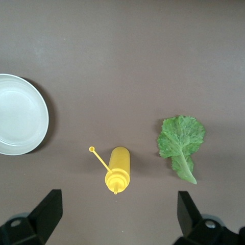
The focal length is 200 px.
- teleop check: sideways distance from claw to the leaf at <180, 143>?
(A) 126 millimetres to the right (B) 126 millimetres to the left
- A
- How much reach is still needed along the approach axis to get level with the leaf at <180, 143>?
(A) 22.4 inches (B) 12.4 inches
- B
